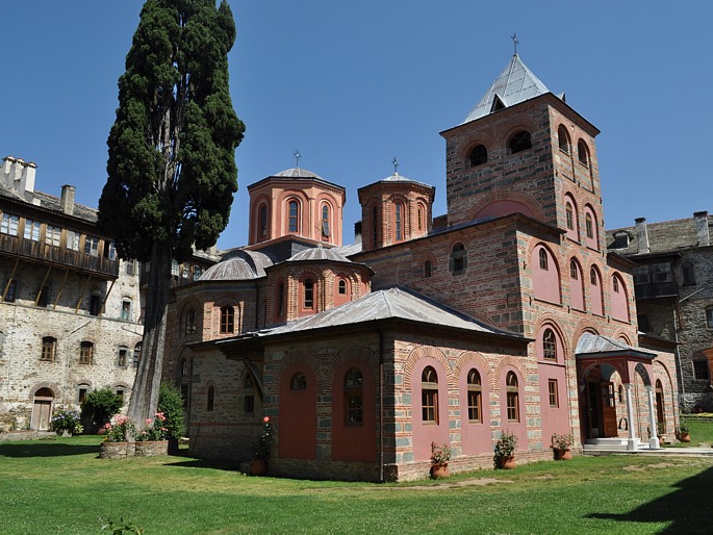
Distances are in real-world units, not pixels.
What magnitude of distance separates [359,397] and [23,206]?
2382 centimetres

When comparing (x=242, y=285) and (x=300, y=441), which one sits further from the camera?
(x=242, y=285)

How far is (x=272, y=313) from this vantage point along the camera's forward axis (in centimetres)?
2142

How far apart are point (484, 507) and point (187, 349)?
18.6m

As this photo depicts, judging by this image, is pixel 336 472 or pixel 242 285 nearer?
pixel 336 472

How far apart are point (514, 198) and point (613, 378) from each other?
7.18 meters

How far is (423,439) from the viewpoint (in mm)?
14049

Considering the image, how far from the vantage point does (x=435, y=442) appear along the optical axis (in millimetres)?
14291

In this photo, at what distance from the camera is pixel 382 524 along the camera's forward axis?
8220 mm

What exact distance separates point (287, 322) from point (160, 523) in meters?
11.9

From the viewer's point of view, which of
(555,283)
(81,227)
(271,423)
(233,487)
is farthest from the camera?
(81,227)

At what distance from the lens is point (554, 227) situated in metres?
19.5

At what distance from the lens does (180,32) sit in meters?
22.3

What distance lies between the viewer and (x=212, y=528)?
836 centimetres

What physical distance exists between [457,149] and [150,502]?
1655 centimetres

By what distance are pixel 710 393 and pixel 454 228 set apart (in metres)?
22.6

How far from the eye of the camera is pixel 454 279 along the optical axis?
1959cm

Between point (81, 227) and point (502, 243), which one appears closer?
point (502, 243)

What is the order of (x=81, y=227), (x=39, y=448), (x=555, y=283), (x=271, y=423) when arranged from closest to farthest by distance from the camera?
(x=271, y=423), (x=555, y=283), (x=39, y=448), (x=81, y=227)

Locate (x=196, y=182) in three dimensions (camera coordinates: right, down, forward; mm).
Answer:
(-5385, -2853, 21158)

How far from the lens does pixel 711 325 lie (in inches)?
1357

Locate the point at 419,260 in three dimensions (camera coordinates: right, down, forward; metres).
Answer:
(2.13, -0.23, 20.87)

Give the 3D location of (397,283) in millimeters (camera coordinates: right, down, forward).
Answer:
(1409, 559, 21563)
